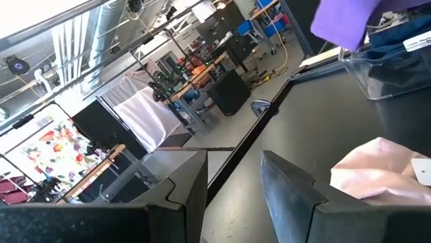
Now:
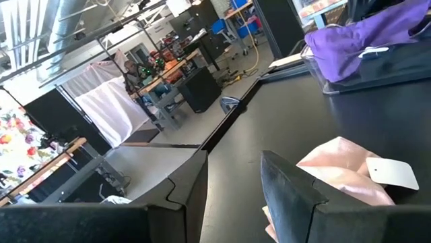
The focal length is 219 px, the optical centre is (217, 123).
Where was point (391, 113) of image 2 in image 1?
out of view
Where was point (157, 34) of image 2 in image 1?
[185, 40]
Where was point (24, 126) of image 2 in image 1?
[72, 135]
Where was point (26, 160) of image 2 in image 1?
[75, 166]
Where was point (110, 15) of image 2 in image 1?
[141, 27]
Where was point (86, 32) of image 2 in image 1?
[120, 45]
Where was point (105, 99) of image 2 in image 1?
[140, 107]
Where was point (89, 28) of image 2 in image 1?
[123, 42]
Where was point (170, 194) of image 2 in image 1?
on the gripper
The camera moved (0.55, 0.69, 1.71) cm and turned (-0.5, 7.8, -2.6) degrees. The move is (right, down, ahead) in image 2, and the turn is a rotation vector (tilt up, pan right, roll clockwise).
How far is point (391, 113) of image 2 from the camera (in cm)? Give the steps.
Match in image 1: out of view, so can't triangulate
Depth ≈ 36.3 cm
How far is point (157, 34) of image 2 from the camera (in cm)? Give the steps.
Match in image 1: (185, 40)
Lens distortion: small
Corrected for the turn = (185, 40) rotated by (0.5, -7.8, 2.6) degrees = (158, 33)
Disparity in x = 158 - 157 = 1 px, too small to triangulate
Depth ≈ 496.8 cm
